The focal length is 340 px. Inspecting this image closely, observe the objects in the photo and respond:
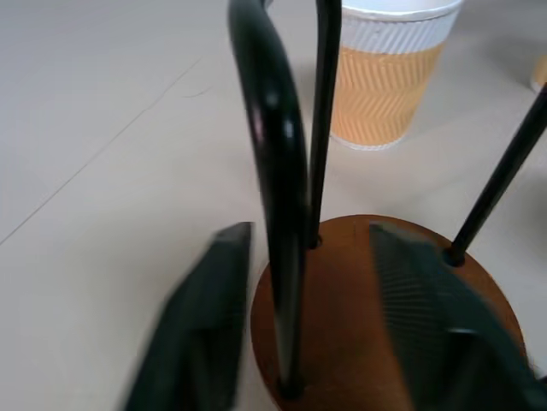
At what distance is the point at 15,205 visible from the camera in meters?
0.210

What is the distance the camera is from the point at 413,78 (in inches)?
7.42

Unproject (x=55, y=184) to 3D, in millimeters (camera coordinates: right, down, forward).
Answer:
(-145, -15, 220)

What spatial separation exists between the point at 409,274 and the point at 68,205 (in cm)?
20.8

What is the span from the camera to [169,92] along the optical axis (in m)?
0.282

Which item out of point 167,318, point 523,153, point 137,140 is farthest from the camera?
point 137,140

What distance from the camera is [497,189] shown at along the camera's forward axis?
111 millimetres

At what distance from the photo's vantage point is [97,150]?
9.44 inches

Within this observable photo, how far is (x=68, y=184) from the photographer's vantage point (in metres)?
0.219

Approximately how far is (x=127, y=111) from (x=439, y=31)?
22.6 cm

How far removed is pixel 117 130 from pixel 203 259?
0.216m

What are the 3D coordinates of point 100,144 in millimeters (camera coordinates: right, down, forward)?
(-127, -46, 244)

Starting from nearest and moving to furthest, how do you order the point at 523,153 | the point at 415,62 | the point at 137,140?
1. the point at 523,153
2. the point at 415,62
3. the point at 137,140

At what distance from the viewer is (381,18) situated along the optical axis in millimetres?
163

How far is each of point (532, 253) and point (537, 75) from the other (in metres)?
0.171

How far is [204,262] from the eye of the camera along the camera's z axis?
0.247 feet

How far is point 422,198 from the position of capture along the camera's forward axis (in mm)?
195

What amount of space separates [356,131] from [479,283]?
117mm

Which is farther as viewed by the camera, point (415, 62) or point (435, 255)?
point (415, 62)

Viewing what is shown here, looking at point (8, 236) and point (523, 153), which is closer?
point (523, 153)

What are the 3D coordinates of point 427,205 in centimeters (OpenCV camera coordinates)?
(8.8, -0.1, 19.1)

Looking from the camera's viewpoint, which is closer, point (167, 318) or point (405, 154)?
point (167, 318)
